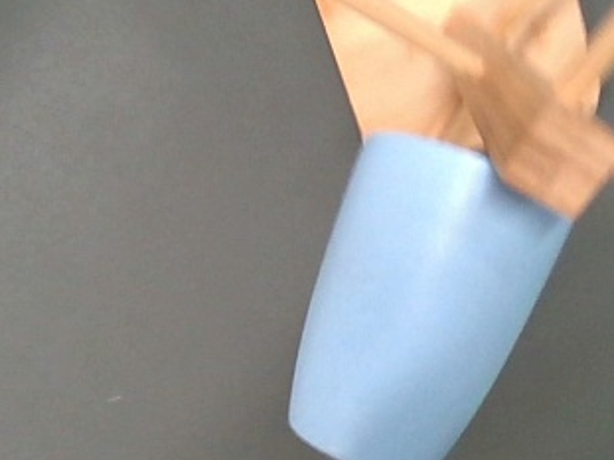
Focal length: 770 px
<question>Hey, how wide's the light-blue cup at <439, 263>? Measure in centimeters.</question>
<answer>7.1 centimeters.</answer>
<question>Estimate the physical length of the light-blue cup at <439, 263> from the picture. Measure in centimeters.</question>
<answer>11.0 centimeters.</answer>
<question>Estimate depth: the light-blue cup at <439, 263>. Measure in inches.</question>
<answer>9.5 inches.</answer>
